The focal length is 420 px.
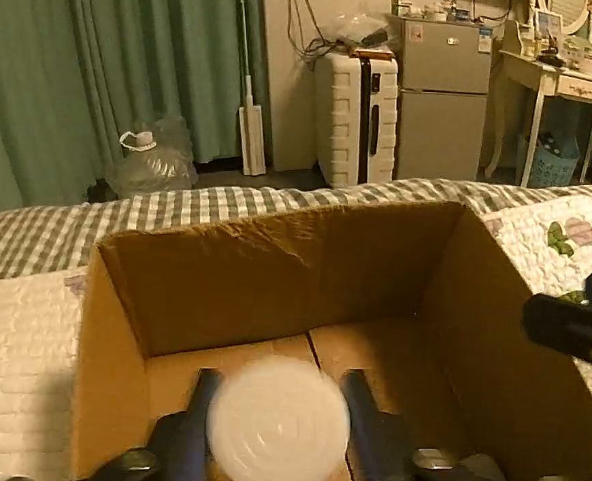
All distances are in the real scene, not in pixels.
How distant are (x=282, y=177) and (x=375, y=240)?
206.2 cm

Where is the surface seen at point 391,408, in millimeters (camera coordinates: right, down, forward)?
(62, 106, 249)

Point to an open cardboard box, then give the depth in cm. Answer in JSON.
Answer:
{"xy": [262, 279], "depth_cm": 24.3}

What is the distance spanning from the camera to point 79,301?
0.981ft

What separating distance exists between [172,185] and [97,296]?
1.39 metres

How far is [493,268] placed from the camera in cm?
22.2

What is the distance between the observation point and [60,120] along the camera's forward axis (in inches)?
66.20

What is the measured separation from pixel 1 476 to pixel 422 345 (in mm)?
305

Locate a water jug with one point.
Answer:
(153,164)

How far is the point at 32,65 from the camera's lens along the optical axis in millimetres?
1377

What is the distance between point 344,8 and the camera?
73.03 inches

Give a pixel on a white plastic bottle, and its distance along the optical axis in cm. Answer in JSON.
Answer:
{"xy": [279, 429], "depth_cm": 8.4}

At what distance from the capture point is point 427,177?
6.360 feet

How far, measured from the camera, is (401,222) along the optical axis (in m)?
0.24

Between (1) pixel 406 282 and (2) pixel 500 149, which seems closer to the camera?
(1) pixel 406 282

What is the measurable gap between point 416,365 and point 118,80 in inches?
87.63

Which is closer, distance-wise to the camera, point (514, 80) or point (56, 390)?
point (56, 390)

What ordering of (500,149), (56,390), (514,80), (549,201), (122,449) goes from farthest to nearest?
(500,149) > (514,80) > (549,201) > (56,390) > (122,449)

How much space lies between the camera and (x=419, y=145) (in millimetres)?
1836

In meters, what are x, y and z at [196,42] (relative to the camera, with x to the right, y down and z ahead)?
(-0.498, -1.031, 1.961)
